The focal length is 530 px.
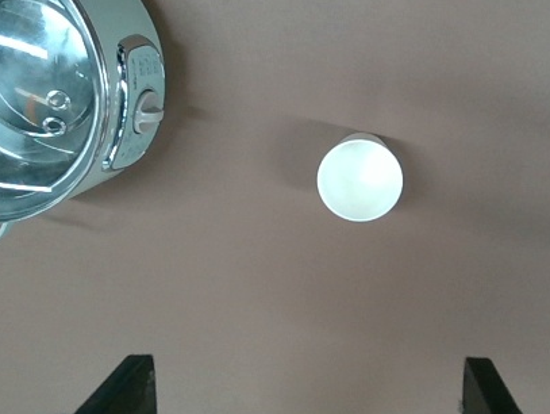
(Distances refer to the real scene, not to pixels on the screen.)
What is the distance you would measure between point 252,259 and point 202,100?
0.18 meters

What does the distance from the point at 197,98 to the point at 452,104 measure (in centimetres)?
26.1

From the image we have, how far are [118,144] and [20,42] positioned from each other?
0.477 ft

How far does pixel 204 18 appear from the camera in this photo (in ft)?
1.72

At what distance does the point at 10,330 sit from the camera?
69.5 cm

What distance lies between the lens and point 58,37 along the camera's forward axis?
0.50 meters

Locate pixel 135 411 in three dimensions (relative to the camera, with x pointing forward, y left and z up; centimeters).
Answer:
(14.7, 3.7, -5.4)

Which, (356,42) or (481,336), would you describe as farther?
(481,336)

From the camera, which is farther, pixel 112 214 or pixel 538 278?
pixel 112 214

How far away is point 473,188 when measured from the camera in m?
0.53

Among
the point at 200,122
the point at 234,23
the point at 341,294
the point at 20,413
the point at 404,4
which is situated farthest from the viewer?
the point at 20,413

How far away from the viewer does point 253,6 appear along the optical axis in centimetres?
51.2

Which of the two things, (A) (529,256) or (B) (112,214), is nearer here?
(A) (529,256)

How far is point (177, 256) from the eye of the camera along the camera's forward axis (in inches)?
24.42

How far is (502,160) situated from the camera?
518mm

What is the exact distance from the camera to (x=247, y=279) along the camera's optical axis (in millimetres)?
615

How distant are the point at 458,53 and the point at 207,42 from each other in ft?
0.82

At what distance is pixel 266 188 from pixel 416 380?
0.968ft

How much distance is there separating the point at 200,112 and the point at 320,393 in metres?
0.36

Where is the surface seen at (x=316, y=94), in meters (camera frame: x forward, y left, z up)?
(0.530, -0.043, 0.115)

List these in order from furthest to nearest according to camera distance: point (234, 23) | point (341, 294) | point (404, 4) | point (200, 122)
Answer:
point (341, 294)
point (200, 122)
point (234, 23)
point (404, 4)

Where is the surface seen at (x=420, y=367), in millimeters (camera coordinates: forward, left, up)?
(615, -174, -191)

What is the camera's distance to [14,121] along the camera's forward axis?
1.727 ft
